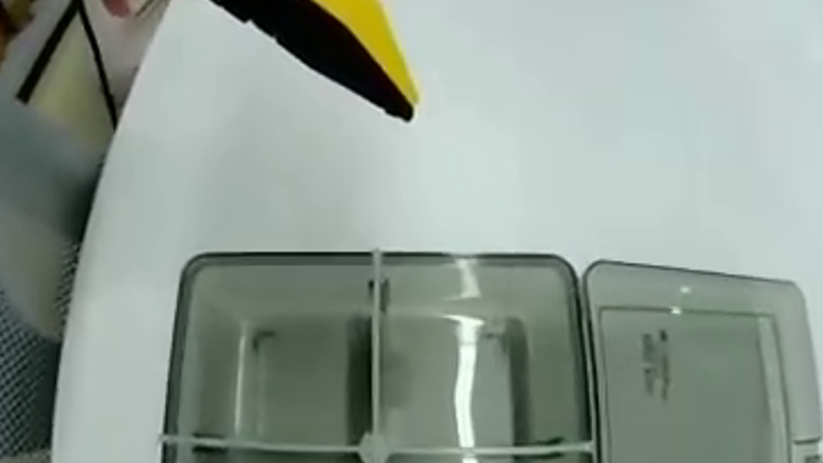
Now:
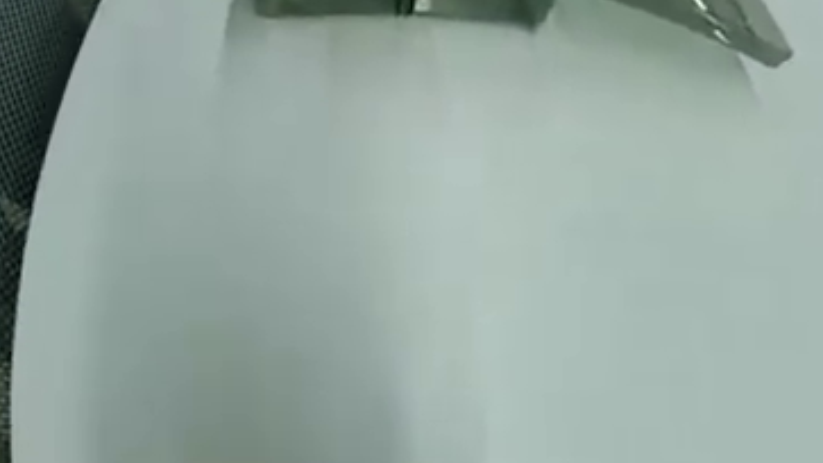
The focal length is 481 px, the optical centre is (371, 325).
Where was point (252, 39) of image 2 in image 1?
out of view
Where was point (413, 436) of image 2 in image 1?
out of view
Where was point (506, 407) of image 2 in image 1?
out of view
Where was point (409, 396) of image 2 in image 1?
out of view
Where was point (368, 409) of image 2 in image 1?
out of view
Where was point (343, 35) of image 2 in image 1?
out of view
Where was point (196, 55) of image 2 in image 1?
out of view
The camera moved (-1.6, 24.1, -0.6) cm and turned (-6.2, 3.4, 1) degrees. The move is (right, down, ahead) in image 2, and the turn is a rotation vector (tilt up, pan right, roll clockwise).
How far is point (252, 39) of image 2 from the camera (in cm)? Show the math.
Match in image 1: out of view, so can't triangulate
Estimated depth ~ 15.1 cm
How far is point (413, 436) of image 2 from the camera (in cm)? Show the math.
Match in image 1: out of view, so can't triangulate
Estimated depth ~ 12.6 cm
